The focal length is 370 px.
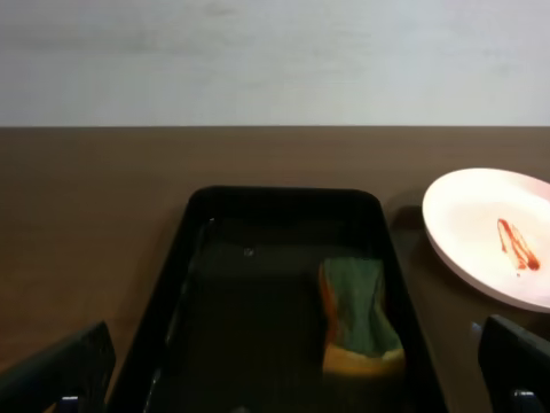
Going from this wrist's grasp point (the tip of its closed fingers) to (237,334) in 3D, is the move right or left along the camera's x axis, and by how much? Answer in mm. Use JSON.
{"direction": "left", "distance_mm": 33}

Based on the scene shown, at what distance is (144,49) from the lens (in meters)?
0.550

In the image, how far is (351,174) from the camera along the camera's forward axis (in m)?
0.488

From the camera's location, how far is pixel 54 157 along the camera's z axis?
52.0 centimetres

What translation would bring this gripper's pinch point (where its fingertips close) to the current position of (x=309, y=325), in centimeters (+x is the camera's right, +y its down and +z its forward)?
(2.2, 5.9, 19.5)

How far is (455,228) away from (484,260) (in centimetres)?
4.4

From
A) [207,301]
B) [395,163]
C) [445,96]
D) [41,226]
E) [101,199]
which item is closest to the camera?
[207,301]

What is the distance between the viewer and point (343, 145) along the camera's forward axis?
56.4cm

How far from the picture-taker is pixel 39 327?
0.967ft

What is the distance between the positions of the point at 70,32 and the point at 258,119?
0.288 m

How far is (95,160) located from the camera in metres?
0.518

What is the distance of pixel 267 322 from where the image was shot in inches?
11.50

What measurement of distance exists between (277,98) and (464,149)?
302 millimetres

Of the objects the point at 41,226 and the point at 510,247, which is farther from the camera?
the point at 41,226

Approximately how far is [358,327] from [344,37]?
17.54 inches

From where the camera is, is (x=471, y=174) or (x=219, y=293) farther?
(x=471, y=174)

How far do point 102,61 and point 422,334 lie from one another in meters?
0.557

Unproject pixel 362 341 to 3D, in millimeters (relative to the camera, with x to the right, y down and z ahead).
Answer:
(60, 92, 251)

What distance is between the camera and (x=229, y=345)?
0.275 meters

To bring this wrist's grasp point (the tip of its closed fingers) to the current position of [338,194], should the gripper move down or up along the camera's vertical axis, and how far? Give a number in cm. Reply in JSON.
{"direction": "up", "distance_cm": 4.6}

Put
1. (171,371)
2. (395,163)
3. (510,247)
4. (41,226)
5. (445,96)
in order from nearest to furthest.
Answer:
(171,371) → (510,247) → (41,226) → (395,163) → (445,96)

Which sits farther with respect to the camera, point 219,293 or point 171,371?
point 219,293

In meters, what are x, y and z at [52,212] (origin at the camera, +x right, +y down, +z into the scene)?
(-0.241, 0.007, 0.418)

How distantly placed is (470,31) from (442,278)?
0.422 meters

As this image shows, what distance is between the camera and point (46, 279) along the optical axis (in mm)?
337

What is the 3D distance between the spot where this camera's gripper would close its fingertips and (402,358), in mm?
183

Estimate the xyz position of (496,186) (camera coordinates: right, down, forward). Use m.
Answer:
(0.252, -0.023, 0.404)
